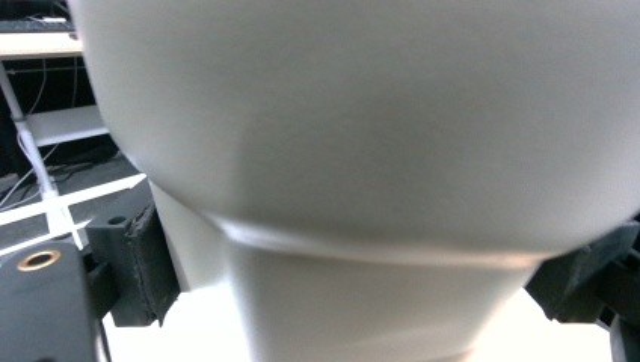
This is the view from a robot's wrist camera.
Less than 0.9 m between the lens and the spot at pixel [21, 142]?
No

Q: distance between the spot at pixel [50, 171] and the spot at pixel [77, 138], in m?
0.28 m

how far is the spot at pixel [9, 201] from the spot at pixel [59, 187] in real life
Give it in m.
0.19 m

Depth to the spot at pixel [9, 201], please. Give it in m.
1.48 m

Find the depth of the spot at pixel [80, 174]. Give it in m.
1.72 m

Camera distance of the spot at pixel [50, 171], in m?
1.62 m

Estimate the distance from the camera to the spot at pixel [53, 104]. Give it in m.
1.52 m

